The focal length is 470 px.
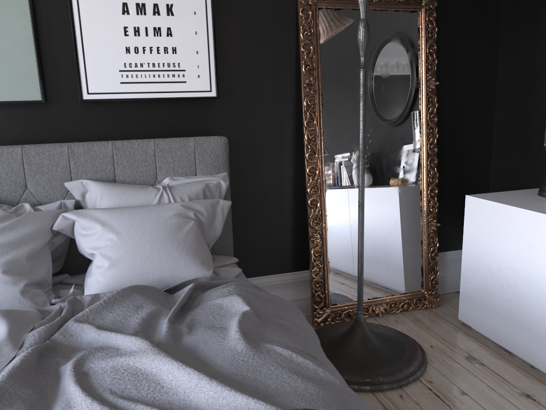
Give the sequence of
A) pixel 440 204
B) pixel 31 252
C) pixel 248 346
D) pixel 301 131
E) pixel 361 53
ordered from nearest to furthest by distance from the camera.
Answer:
pixel 248 346 → pixel 31 252 → pixel 361 53 → pixel 301 131 → pixel 440 204

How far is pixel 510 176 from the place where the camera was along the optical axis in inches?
136

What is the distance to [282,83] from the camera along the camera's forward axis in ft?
9.94

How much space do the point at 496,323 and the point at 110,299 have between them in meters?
2.21

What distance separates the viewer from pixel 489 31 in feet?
11.1

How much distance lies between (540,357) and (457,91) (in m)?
1.88

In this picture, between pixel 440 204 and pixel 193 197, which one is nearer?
pixel 193 197

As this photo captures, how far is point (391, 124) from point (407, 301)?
126 cm

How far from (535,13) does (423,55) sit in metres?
0.77

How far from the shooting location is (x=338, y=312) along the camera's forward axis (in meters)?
3.23

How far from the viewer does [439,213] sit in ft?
11.7

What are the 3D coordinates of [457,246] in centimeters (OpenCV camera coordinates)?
(144, 25, 369)

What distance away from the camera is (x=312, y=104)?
3.00 m

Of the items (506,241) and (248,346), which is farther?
(506,241)

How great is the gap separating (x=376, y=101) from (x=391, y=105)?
115 millimetres

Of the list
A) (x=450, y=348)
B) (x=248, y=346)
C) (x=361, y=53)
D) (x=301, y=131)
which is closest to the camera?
(x=248, y=346)

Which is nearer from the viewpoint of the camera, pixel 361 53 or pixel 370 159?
pixel 361 53

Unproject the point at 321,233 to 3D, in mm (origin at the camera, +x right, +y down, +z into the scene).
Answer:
(319, 126, 3122)

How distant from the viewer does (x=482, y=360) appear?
2.73 metres

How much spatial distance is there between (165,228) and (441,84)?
7.40 ft

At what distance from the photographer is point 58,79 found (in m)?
2.65

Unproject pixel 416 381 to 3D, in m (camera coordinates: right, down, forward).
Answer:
(0.77, 0.90, 2.53)

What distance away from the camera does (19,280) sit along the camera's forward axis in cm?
207
